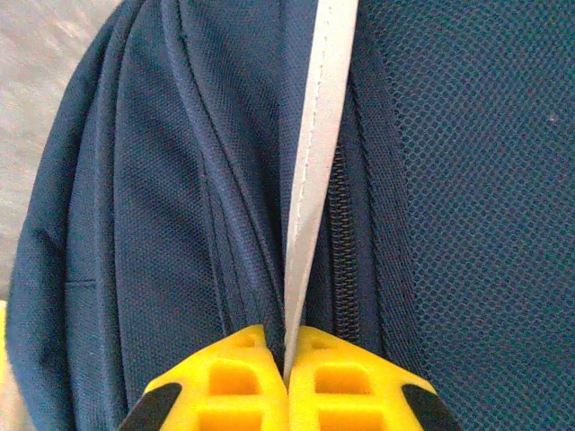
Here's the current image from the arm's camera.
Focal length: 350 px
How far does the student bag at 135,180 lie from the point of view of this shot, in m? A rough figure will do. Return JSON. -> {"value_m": 0.12}
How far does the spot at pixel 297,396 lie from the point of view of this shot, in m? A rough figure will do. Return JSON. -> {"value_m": 0.06}
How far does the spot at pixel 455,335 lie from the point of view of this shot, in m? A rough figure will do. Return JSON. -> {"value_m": 0.11}
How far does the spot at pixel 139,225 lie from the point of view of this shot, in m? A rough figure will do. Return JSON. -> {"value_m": 0.12}
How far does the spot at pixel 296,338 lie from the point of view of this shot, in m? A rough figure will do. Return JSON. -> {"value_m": 0.08}
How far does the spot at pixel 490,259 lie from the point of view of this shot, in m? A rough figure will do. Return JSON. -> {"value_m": 0.11}
